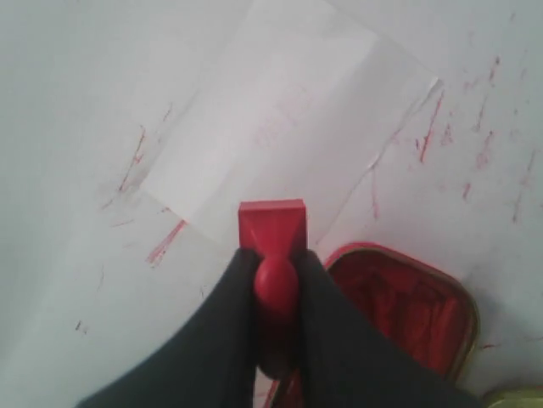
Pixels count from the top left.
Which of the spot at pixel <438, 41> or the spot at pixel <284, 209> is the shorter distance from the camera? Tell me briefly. The closer one is the spot at pixel <284, 209>.
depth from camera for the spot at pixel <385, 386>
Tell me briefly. About 6.4 cm from the camera.
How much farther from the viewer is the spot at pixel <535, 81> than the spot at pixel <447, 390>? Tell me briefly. by 16.2 cm
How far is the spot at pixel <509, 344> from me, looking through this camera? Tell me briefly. 22.4 cm, roughly.
